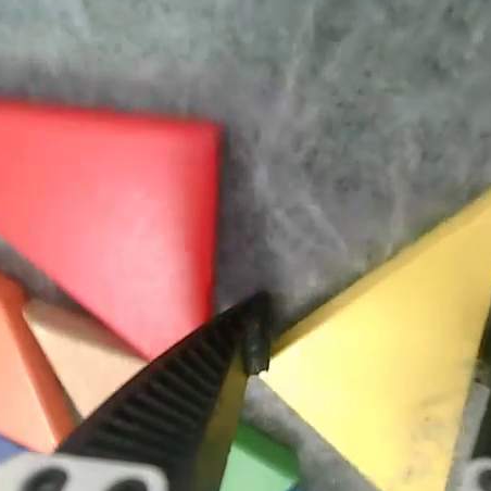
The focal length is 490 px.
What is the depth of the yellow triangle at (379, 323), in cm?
10.8
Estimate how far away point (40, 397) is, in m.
0.12
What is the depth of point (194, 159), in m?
0.09
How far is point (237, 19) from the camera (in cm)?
8.8
